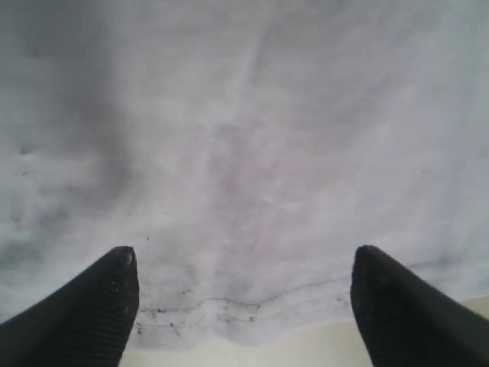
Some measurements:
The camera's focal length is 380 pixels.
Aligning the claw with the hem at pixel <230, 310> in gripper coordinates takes 1cm to the left and 4cm down.
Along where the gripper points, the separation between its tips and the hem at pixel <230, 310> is 3cm.
